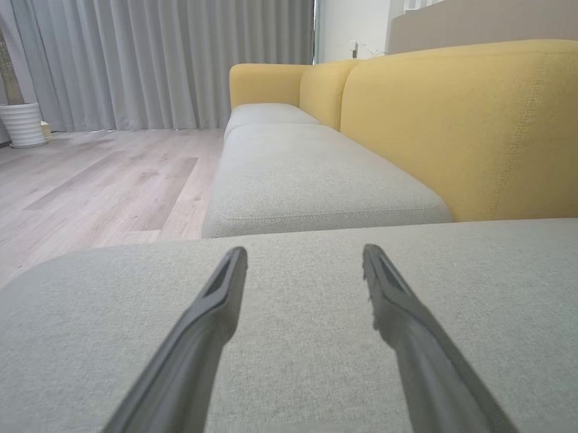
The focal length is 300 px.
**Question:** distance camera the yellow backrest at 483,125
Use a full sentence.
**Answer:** The yellow backrest at 483,125 appears at a camera distance of 61.8 centimetres.

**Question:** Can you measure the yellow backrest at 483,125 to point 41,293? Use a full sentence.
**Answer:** A straight line from the yellow backrest at 483,125 to point 41,293 would be 80.9 centimetres long.

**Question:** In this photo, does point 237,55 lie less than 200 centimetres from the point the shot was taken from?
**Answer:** Nope.

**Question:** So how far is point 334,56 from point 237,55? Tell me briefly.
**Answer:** From point 334,56 to point 237,55 it is 127.8 centimetres.

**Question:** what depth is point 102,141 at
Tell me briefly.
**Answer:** The picture puts point 102,141 at a depth of 294.2 centimetres.

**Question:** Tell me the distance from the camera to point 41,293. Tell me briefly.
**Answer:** Measured from the camera, point 41,293 is 33.5 centimetres away.

